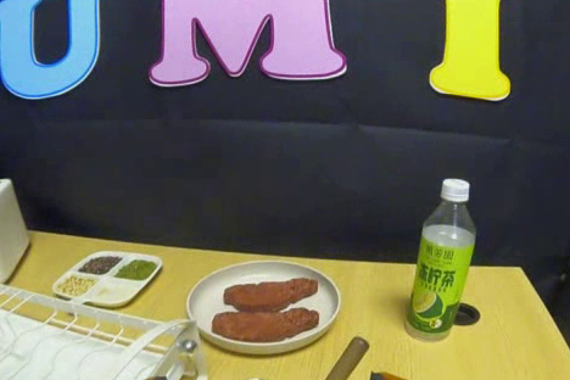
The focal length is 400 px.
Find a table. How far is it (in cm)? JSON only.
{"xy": [457, 353], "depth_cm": 39.3}
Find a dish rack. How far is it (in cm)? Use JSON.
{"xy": [18, 353], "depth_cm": 40.6}
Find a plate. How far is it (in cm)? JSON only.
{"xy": [207, 303], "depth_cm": 51.4}
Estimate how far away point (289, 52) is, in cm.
60.5
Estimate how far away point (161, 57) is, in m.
0.632
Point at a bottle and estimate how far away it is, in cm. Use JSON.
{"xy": [441, 262], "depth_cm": 38.2}
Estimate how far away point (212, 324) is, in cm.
46.2
